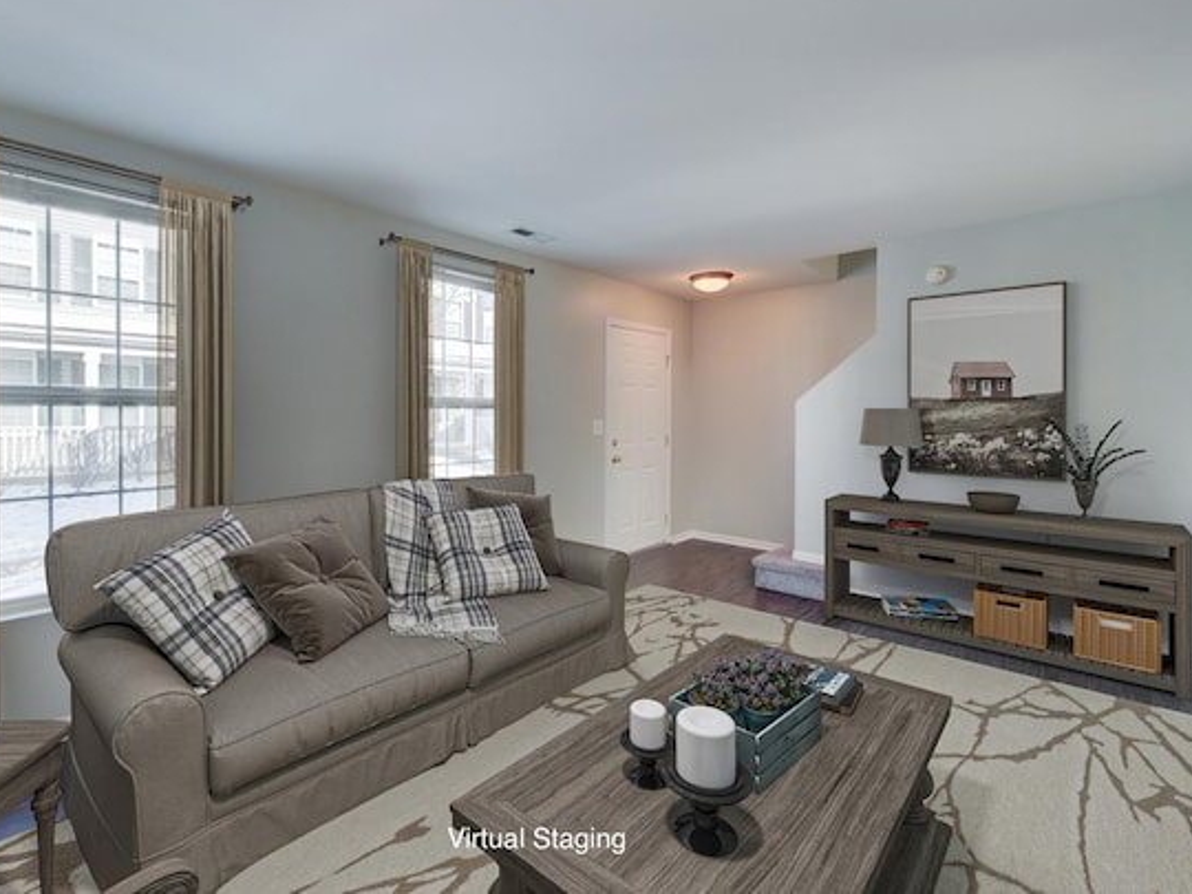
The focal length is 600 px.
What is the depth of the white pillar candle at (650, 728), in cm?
142.7
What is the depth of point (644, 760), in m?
1.433
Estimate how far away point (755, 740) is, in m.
1.509
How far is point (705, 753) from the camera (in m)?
1.229
